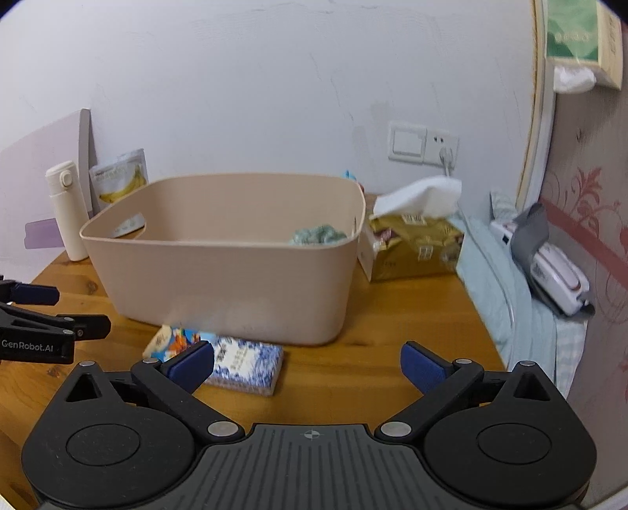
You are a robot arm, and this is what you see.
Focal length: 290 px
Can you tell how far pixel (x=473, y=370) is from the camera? approximately 0.081 meters
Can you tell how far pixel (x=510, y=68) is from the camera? approximately 0.457 meters
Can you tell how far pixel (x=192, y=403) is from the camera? approximately 0.066 meters
